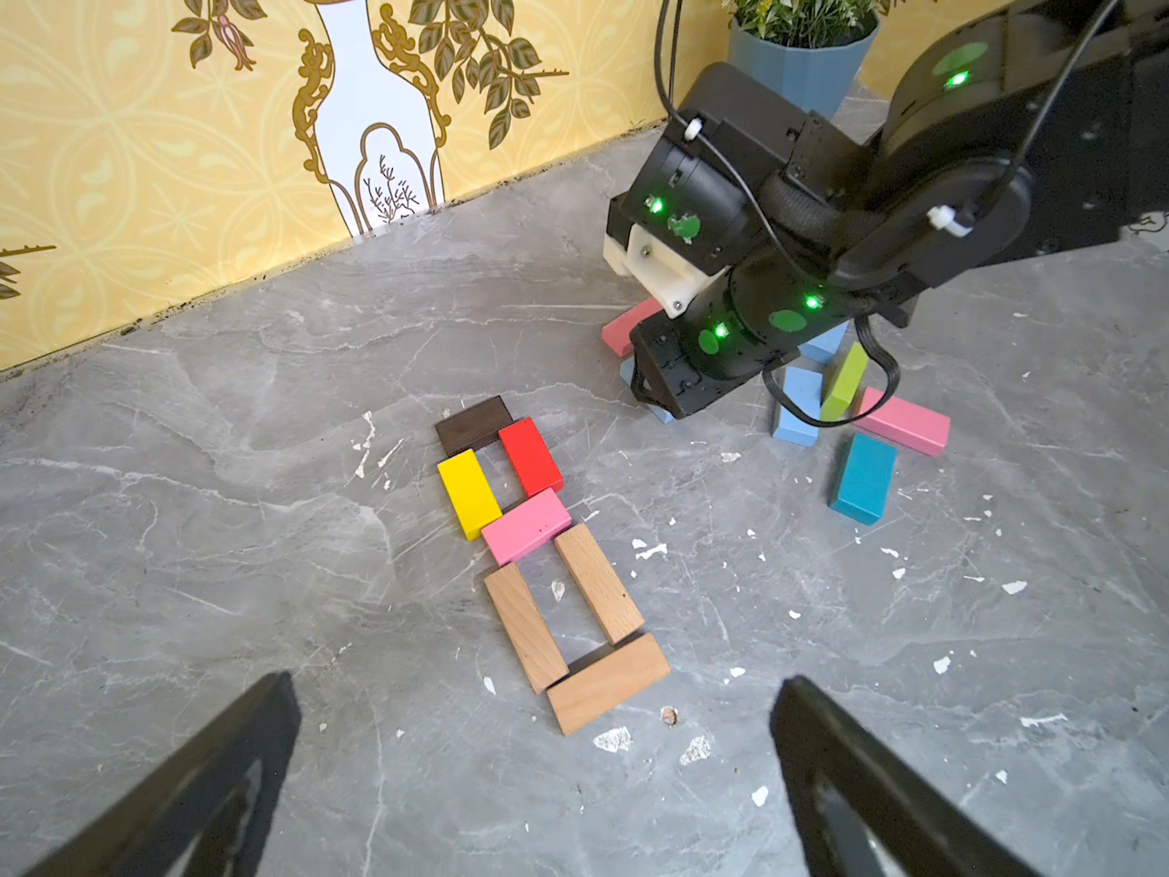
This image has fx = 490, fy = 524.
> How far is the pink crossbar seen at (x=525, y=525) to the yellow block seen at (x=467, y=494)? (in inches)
approximately 2.0 inches
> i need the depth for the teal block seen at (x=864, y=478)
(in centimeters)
approximately 35.1 centimeters
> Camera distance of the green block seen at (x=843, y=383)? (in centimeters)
approximately 37.6 centimeters
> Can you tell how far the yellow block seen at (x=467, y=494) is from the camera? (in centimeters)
approximately 36.6 centimeters
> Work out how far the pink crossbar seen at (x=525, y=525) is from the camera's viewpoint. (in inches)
approximately 13.7 inches
